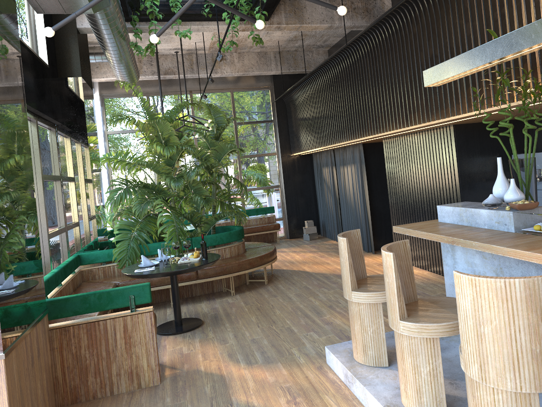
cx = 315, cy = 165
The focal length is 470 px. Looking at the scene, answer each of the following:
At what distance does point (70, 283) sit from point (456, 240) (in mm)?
4727

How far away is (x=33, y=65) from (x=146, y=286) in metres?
3.03

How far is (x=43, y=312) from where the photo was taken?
11.9 ft

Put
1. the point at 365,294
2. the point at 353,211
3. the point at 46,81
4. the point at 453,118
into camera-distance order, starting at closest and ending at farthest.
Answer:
the point at 365,294, the point at 453,118, the point at 46,81, the point at 353,211

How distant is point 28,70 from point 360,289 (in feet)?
13.8

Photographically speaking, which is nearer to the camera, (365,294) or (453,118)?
(365,294)

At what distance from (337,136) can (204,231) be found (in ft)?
9.33

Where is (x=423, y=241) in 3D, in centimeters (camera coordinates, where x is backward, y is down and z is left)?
(-688, 111, -158)

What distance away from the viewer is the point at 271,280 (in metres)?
7.33

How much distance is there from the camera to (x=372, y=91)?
6871mm

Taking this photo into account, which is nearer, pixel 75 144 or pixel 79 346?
pixel 79 346

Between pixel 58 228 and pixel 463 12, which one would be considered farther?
pixel 58 228

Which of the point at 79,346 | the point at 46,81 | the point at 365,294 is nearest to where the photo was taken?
the point at 365,294

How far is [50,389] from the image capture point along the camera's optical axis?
3.59m

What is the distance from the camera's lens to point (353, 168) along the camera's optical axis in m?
9.04

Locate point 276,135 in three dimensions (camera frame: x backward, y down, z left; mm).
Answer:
(-11661, -755, 989)

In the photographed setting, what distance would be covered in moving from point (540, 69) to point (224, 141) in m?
5.34

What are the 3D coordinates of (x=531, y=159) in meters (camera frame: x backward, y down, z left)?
(-3.68, -0.05, -1.69)

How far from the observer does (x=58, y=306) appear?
376cm

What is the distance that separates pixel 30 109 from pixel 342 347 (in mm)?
4131

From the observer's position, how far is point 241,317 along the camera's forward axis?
18.2 feet

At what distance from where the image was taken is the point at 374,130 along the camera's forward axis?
697cm

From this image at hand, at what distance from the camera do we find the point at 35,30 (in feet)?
19.1
